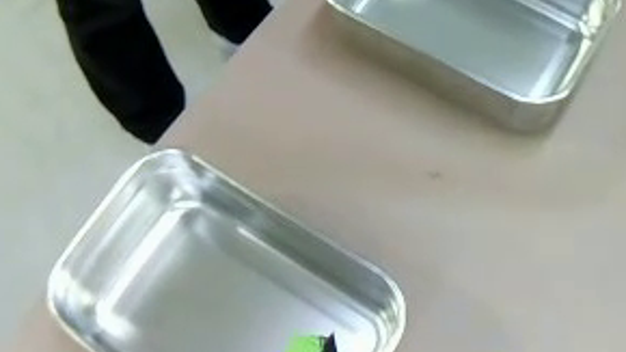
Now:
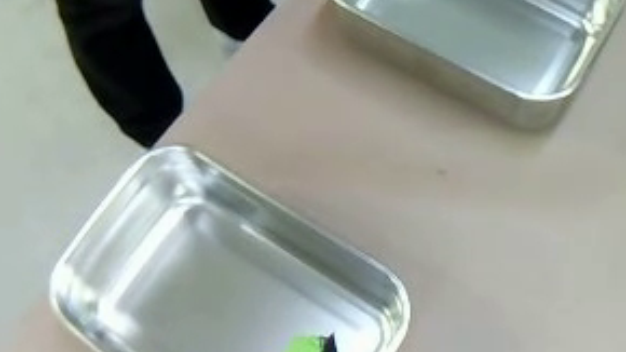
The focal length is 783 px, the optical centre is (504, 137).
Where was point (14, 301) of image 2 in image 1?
[13, 303]
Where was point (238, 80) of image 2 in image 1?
[235, 84]
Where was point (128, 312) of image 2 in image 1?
[125, 315]
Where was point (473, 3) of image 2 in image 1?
[469, 5]
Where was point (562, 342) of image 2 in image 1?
[558, 344]
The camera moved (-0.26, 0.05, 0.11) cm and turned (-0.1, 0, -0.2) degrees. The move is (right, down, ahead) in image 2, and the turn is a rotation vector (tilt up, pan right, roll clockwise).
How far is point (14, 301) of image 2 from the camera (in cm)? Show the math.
In image 1: (13, 303)
Lens distortion: too large to triangulate
Depth by eye ≈ 129.5 cm
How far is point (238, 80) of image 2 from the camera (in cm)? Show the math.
In image 1: (235, 84)
Lens distortion: too large to triangulate
Depth by eye ≈ 51.6 cm
